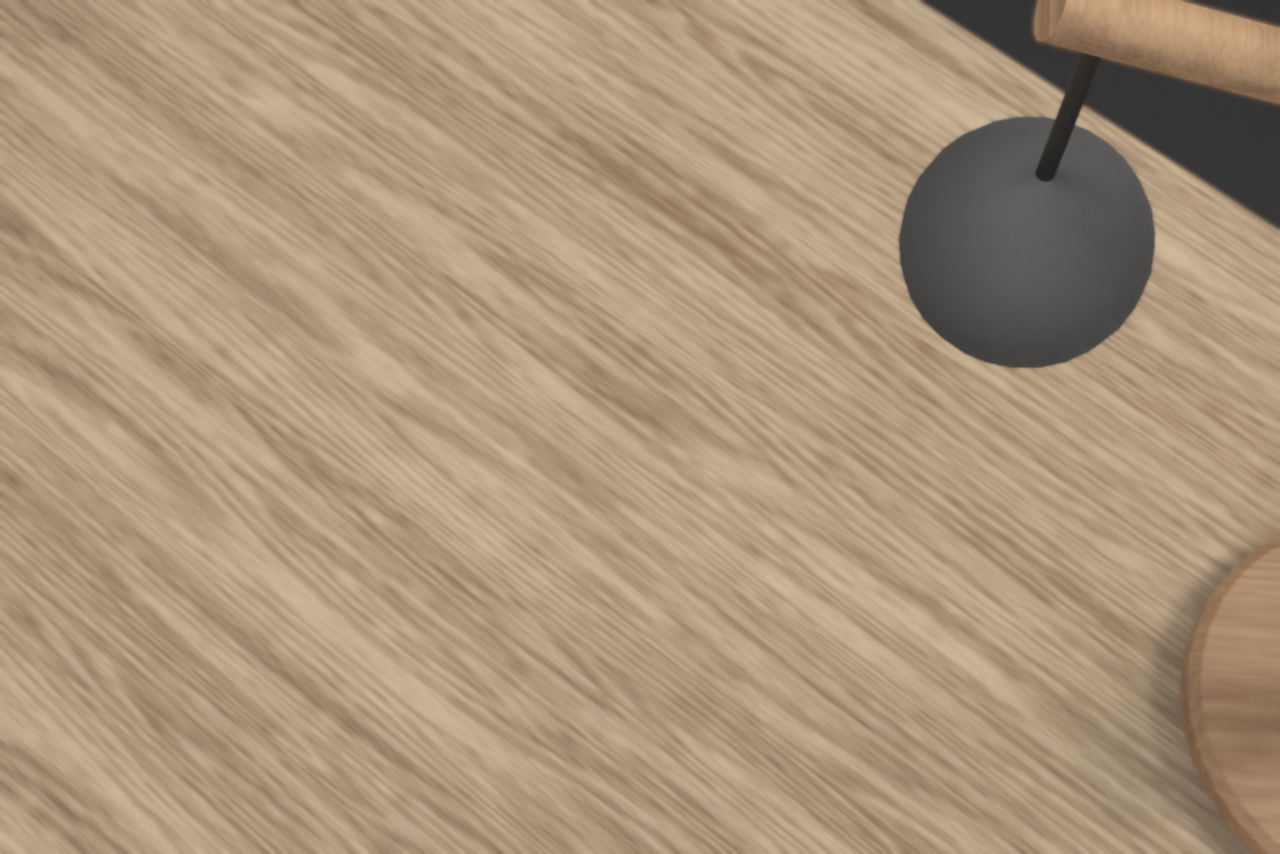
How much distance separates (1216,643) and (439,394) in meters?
0.249

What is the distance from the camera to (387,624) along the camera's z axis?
0.552 m

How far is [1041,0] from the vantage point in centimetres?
25.7

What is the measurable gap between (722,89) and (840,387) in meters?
0.119

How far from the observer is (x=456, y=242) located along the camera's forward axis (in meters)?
0.606

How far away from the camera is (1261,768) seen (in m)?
0.520

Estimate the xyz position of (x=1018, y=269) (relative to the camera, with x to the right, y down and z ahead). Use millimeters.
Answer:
(61, -25, 292)

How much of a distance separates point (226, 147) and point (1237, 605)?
0.360 meters

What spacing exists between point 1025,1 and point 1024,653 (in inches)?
38.50

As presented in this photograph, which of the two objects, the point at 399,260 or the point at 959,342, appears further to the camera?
the point at 399,260

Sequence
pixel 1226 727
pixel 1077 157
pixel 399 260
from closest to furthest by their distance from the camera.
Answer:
pixel 1077 157
pixel 1226 727
pixel 399 260

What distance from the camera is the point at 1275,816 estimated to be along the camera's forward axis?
51.5 centimetres

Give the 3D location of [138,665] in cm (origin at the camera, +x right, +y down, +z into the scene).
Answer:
(-15.0, 7.1, 54.6)

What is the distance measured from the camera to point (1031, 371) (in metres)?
0.587

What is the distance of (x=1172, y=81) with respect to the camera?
1391 mm

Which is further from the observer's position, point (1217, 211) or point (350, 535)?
point (1217, 211)

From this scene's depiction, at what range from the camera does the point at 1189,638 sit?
54.6 cm

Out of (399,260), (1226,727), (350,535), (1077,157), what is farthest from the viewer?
(399,260)

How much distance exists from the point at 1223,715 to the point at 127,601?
327 mm

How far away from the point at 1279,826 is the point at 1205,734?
0.032m

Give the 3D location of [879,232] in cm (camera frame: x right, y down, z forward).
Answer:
(8.0, -6.5, 60.8)

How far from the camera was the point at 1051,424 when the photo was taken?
1.900ft
